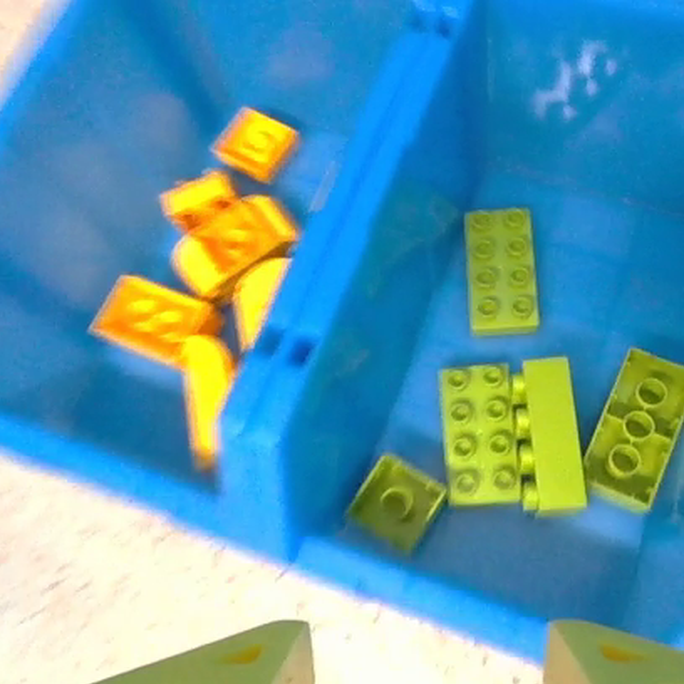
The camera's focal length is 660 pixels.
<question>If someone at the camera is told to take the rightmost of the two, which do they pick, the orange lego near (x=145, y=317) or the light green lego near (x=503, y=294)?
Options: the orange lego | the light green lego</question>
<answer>the light green lego</answer>
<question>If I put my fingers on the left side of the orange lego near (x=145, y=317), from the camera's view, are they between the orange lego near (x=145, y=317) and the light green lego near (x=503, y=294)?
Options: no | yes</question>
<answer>no</answer>
